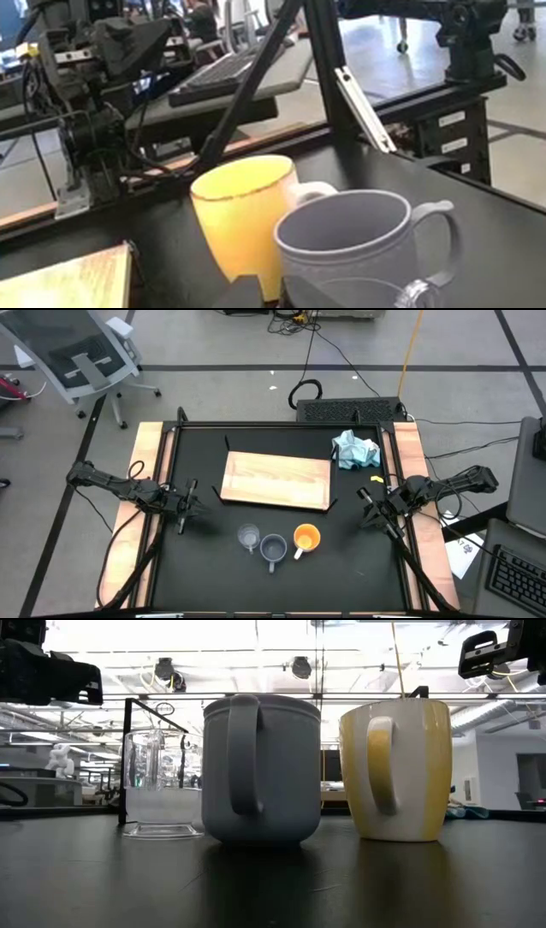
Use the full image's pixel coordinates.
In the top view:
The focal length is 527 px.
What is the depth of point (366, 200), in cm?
35.4
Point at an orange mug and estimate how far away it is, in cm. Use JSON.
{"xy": [243, 214], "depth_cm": 39.2}
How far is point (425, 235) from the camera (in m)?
0.461
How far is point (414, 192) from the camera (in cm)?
55.2
